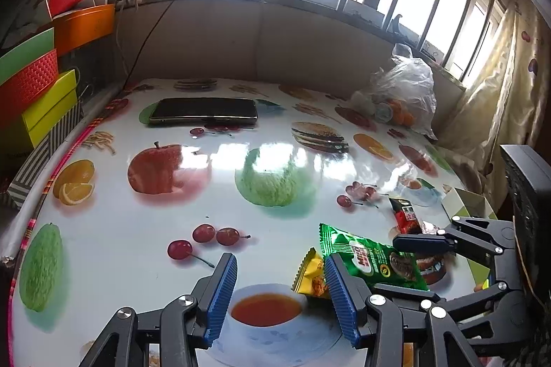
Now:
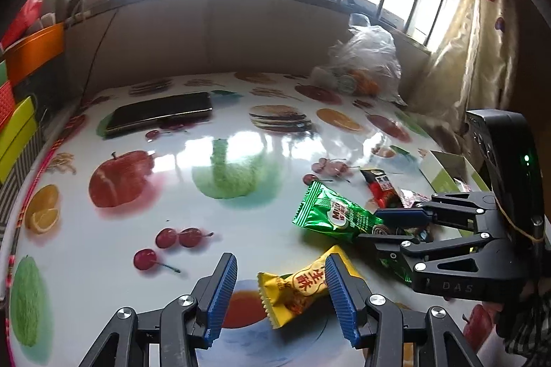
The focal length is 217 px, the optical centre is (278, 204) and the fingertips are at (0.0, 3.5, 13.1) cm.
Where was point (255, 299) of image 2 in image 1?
[280, 301]
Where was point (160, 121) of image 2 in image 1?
[206, 120]
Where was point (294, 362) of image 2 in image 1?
[308, 365]
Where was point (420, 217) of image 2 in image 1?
[440, 245]
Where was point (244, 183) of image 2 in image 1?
[283, 193]
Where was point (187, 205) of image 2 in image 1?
[226, 205]
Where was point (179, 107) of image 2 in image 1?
[224, 109]
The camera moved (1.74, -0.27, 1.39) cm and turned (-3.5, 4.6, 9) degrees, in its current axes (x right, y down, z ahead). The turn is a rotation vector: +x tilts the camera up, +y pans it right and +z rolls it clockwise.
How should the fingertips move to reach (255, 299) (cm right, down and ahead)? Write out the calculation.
Same point in image 1: (280, 301)
Lens distortion: too large to triangulate
Depth ≈ 14.1 cm
Right of the camera ≈ -1.6 cm
Down from the camera ≈ 6.7 cm
Offset = (right, down, depth) − fingertips = (-1.6, 6.7, 14.1) − (0.0, 3.5, 13.1) = (-1.6, 3.2, 1.0) cm
Between the fingers? no
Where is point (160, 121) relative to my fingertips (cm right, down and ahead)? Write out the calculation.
Same point in image 1: (206, 120)
Lens distortion: too large to triangulate
Depth ≈ 25.1 cm
Right of the camera ≈ -16.3 cm
Down from the camera ≈ -11.5 cm
Offset = (right, down, depth) − fingertips = (-16.3, -11.5, 25.1) − (0.0, 3.5, 13.1) = (-16.3, -15.0, 12.0) cm
Between the fingers? no
